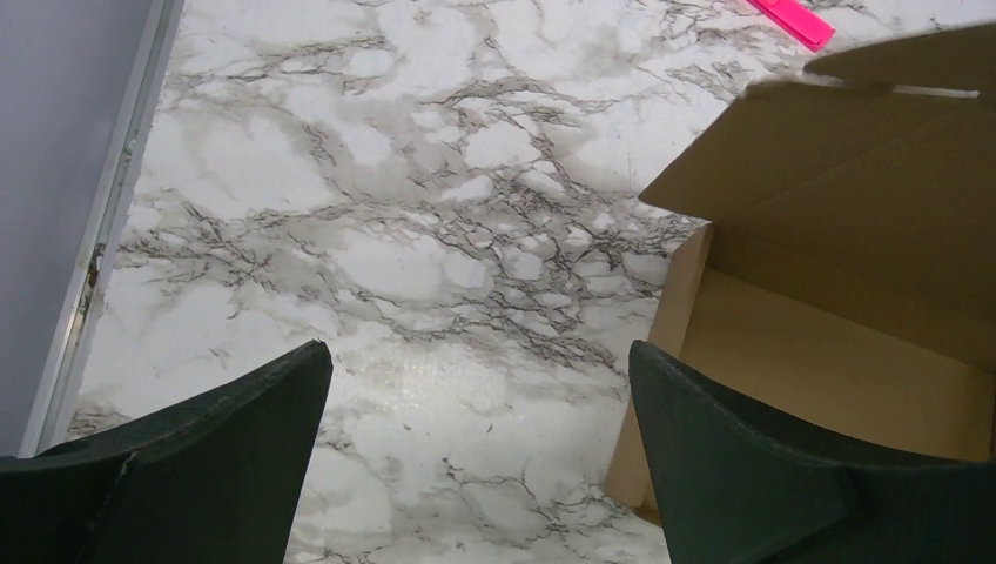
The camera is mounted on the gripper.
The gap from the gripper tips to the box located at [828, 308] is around 12.5 in.
